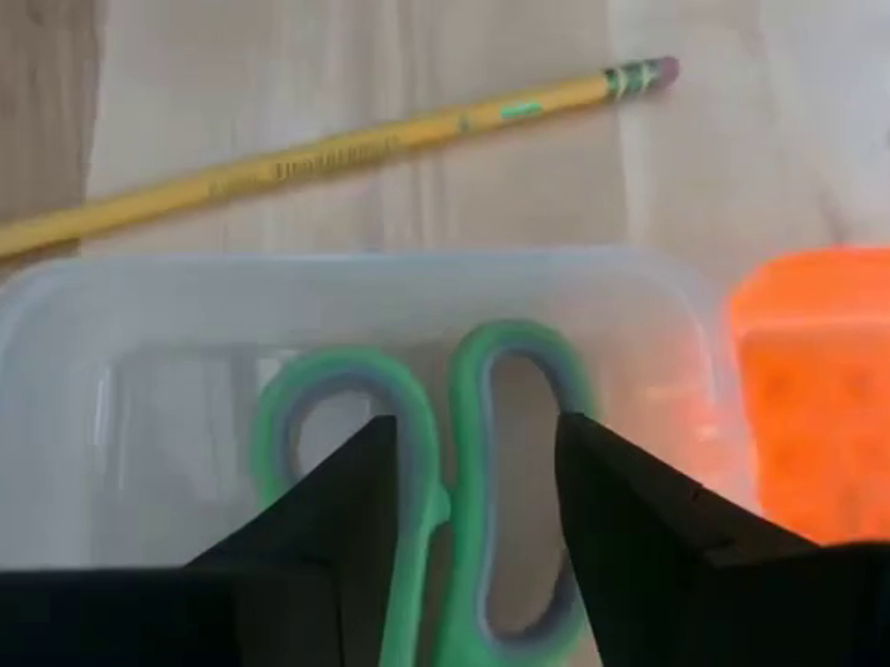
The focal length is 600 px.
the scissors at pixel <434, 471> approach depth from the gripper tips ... 0.007 m.
